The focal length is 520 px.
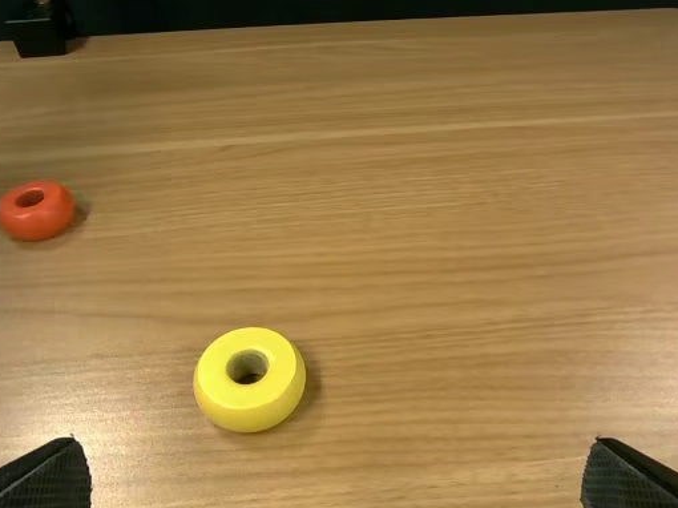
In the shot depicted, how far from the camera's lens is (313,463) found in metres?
0.211

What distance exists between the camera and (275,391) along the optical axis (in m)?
0.212

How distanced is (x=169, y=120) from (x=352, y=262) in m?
0.222

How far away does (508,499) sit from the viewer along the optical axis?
200 mm

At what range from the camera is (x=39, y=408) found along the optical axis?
230 mm

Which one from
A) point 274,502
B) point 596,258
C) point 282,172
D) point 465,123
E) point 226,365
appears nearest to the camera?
point 274,502

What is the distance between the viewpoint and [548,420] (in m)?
0.224

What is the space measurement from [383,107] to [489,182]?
0.127 m

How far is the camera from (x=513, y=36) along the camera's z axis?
543 mm

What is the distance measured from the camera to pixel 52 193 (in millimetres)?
319

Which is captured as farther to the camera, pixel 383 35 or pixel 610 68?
pixel 383 35

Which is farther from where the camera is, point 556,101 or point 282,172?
point 556,101

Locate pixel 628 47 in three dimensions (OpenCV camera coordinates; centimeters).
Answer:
(28.8, -20.6, 52.3)

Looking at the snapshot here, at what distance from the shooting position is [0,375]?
244mm

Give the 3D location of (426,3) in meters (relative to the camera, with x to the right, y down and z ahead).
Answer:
(0.105, -0.302, 0.634)

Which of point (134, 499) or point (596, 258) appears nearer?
point (134, 499)

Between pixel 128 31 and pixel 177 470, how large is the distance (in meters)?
0.598

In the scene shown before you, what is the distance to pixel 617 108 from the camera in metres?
0.431

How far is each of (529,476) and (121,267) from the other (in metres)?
0.239

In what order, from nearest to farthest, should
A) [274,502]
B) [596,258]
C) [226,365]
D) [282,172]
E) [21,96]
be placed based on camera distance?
[274,502]
[226,365]
[596,258]
[282,172]
[21,96]

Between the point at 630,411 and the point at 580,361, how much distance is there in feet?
0.101

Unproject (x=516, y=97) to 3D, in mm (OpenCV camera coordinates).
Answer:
(151, -133, 445)

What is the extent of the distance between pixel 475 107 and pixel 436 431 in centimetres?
29.9
